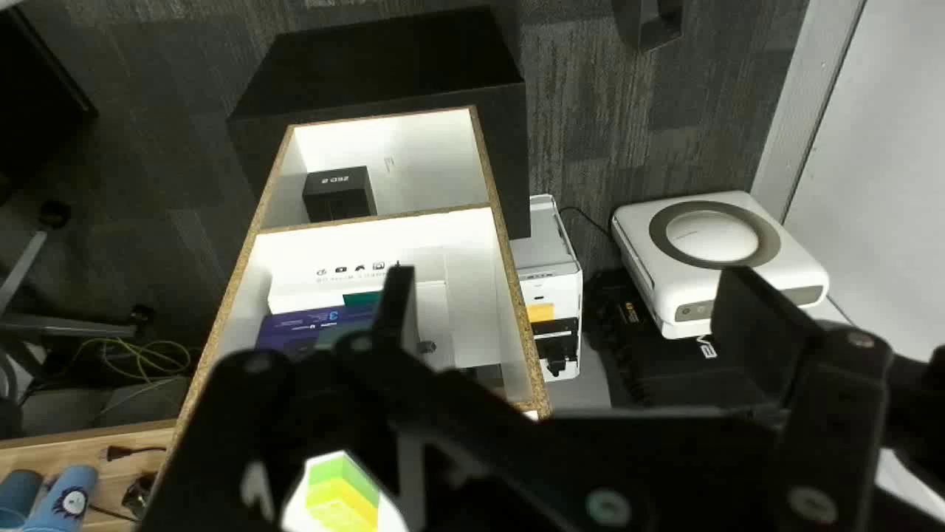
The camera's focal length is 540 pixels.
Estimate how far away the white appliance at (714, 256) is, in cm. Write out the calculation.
Physical size ≈ 43.9 cm
Opposite edges: (633, 278), (791, 237)
Size in the image = √((791 - 633)² + (278 - 237)²) = 163 px
Distance from the camera = focal length · physical size / size in the image = 540 · 43.9 / 163 = 145.4 cm
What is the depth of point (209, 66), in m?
1.311
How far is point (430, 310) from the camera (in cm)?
64.0
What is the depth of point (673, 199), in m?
1.720
